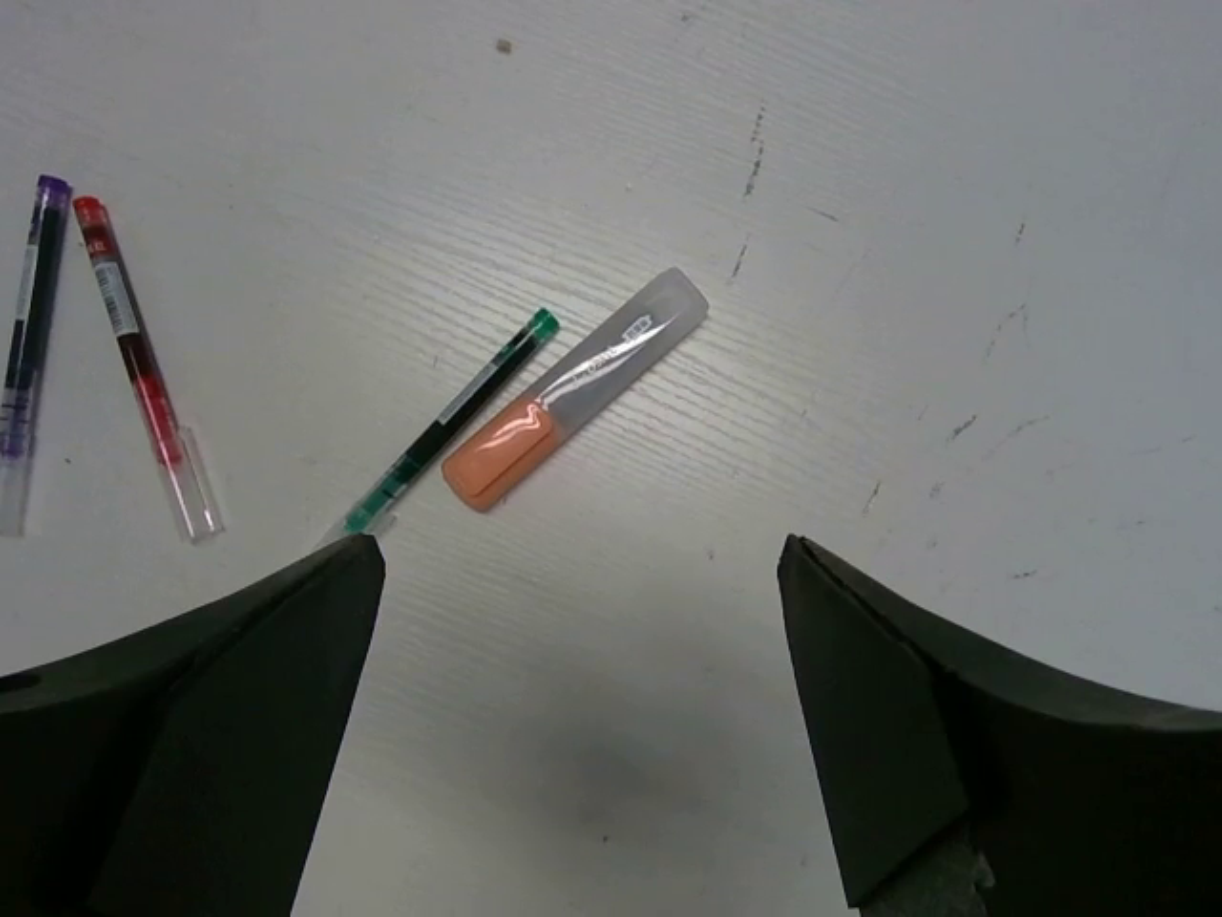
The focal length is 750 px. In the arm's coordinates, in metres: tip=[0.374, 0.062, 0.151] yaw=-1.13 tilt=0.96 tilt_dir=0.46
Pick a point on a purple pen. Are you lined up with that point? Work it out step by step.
Purple pen: pixel (44, 243)
Spot straight below the gripper: (604, 539)
Offset right in the picture ≈ -0.222 m
Offset up in the picture ≈ 0.115 m
Picture right, in the arm's axes = (cos(yaw), sin(yaw)) = (cos(-1.13), sin(-1.13)) = (0.427, -0.904)
Picture up, in the arm's axes = (-sin(yaw), cos(yaw)) = (0.904, 0.427)
Move = offset right × picture right + offset up × picture up = -0.222 × (0.427, -0.904) + 0.115 × (0.904, 0.427) = (0.009, 0.250) m
Target = tip + move = (0.374, 0.062) + (0.009, 0.250) = (0.383, 0.312) m
Length of the move = √(0.009² + 0.250²) = 0.250 m
Lined up (within 0.02 m)? 0.250 ≥ 0.02, so no
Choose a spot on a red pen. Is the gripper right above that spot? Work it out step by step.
Red pen: pixel (172, 440)
Spot straight below the gripper: (604, 539)
Offset right in the picture ≈ -0.169 m
Offset up in the picture ≈ 0.037 m
Picture right, in the arm's axes = (cos(yaw), sin(yaw)) = (cos(-1.13), sin(-1.13)) = (0.427, -0.904)
Picture up, in the arm's axes = (-sin(yaw), cos(yaw)) = (0.904, 0.427)
Move = offset right × picture right + offset up × picture up = -0.169 × (0.427, -0.904) + 0.037 × (0.904, 0.427) = (-0.039, 0.169) m
Target = tip + move = (0.374, 0.062) + (-0.039, 0.169) = (0.335, 0.231) m
Length of the move = √((-0.039)² + 0.169²) = 0.173 m
Lined up (within 0.02 m)? 0.173 ≥ 0.02, so no
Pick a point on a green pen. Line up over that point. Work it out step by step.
Green pen: pixel (367, 514)
Spot straight below the gripper: (604, 539)
Offset right in the picture ≈ -0.091 m
Offset up in the picture ≈ 0.009 m
Picture right, in the arm's axes = (cos(yaw), sin(yaw)) = (cos(-1.13), sin(-1.13)) = (0.427, -0.904)
Picture up, in the arm's axes = (-sin(yaw), cos(yaw)) = (0.904, 0.427)
Move = offset right × picture right + offset up × picture up = -0.091 × (0.427, -0.904) + 0.009 × (0.904, 0.427) = (-0.031, 0.086) m
Target = tip + move = (0.374, 0.062) + (-0.031, 0.086) = (0.343, 0.148) m
Length of the move = √((-0.031)² + 0.086²) = 0.091 m
Already lined up (within 0.02 m)? 0.091 ≥ 0.02, so no
